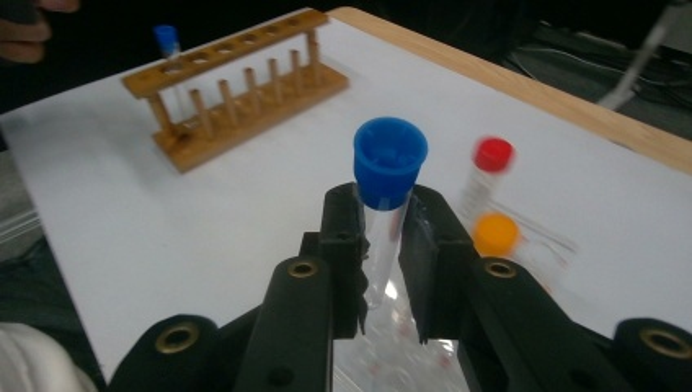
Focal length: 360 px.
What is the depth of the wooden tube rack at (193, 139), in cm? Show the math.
Actual size ≈ 10.3 cm
Edges: (221, 42), (265, 129)
Size in the image = √((265 - 221)² + (129 - 42)²) = 97 px
Distance = focal length × actual size / size in the image = 360 × 10.3 / 97 = 38.2 cm
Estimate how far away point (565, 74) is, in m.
1.68
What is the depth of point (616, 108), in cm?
145.6
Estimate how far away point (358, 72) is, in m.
0.50
